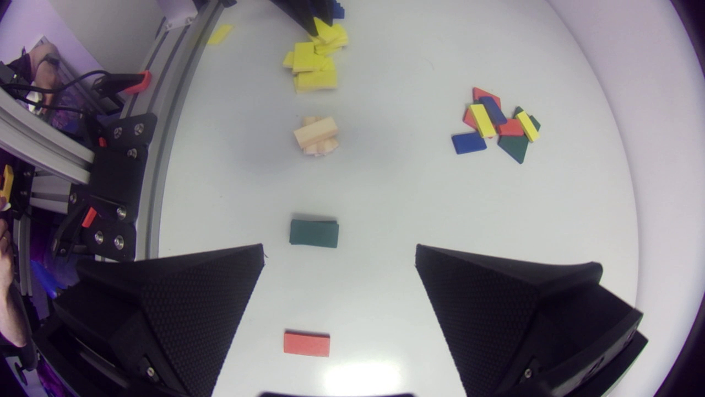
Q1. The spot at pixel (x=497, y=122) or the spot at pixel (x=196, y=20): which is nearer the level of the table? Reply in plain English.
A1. The one that's lower is the spot at pixel (x=497, y=122).

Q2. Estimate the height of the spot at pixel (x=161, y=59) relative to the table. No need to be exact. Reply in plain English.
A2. Measured up from the table, the spot at pixel (x=161, y=59) is at 4 cm.

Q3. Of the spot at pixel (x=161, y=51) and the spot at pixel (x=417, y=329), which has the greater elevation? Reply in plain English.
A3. Of the spot at pixel (x=161, y=51) and the spot at pixel (x=417, y=329), the spot at pixel (x=161, y=51) is higher.

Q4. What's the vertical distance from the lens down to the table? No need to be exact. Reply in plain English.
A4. The camera is 23 cm above the table.

